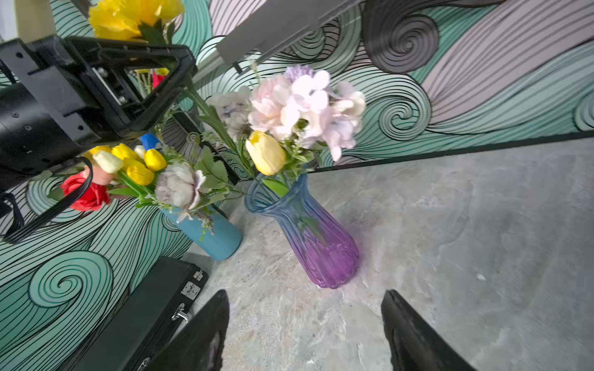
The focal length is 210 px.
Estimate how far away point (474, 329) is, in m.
0.26
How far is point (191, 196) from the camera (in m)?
0.24
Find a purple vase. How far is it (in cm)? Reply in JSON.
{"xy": [324, 248], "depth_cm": 33.4}
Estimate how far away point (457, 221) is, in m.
0.37
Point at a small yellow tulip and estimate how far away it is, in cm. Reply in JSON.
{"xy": [264, 150], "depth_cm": 19.6}
